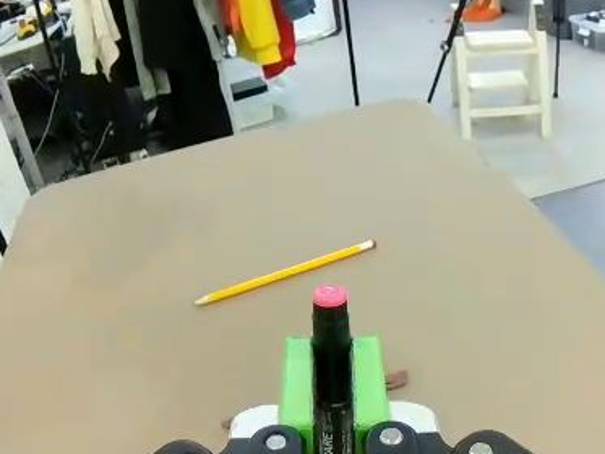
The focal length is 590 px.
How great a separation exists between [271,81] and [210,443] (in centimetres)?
356.0

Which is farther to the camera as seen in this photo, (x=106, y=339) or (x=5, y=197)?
(x=5, y=197)

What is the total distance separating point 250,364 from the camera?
18.67 inches

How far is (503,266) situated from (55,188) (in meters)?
0.623

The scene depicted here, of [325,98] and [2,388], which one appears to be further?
[325,98]

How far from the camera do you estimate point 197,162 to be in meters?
0.797

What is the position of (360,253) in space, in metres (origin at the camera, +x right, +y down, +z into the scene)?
(0.056, 0.026, 0.569)

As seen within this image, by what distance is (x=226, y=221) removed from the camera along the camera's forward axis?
0.659 m

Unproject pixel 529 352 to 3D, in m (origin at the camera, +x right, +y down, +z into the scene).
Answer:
(0.174, 0.098, 0.425)

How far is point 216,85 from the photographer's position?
191.1 centimetres

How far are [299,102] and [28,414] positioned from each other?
308.4cm

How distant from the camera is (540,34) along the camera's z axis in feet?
8.004

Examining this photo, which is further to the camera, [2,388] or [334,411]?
[2,388]

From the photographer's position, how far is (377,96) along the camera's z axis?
128.03 inches

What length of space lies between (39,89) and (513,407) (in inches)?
135.06

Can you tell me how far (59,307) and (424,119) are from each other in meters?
0.532

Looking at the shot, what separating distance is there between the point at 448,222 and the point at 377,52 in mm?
3491

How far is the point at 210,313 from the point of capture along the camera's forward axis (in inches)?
21.09

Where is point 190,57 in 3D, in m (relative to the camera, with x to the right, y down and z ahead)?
(-0.354, -0.528, 1.774)

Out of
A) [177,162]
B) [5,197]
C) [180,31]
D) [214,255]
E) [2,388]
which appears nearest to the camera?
[2,388]

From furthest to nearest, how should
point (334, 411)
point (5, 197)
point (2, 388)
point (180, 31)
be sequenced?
point (5, 197) > point (180, 31) > point (2, 388) > point (334, 411)

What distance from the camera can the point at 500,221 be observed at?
0.571 metres

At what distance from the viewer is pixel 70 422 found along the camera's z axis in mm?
446
